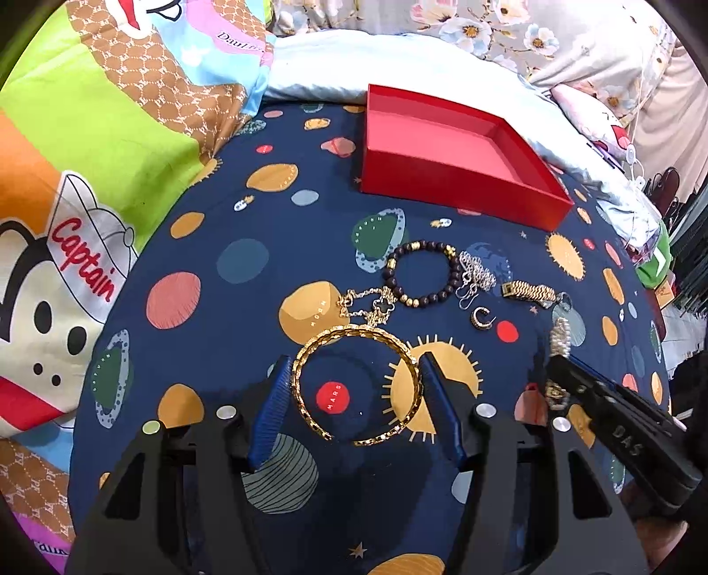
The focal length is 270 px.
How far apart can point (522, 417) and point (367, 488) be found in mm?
118

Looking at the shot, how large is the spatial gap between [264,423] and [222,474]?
0.03 metres

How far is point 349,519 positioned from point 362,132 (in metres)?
0.40

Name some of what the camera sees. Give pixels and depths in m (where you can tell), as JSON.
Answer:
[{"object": "gold clover chain", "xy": [372, 303]}, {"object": "navy planet-print bedspread", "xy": [213, 309], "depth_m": 0.169}, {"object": "red tray", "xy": [446, 183], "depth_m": 0.230}, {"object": "gold chain bangle", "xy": [356, 382]}]

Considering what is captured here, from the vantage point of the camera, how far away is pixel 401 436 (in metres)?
0.14

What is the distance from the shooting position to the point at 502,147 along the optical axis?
36.0 centimetres

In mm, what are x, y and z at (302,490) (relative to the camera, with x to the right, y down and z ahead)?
(-28, 111, 117)

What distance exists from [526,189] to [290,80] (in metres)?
0.39

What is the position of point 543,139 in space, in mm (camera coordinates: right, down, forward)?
(389, -305, 396)

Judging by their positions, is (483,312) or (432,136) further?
(432,136)

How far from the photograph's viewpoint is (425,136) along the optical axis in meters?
0.34

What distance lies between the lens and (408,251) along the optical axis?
21.4 centimetres

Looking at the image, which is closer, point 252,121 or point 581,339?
point 581,339

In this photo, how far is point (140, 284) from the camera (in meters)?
0.17

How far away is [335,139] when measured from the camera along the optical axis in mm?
304

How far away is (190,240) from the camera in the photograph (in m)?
0.20

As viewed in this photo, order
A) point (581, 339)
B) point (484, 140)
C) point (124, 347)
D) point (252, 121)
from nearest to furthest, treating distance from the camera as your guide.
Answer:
point (124, 347)
point (581, 339)
point (252, 121)
point (484, 140)

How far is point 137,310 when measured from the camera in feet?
0.52
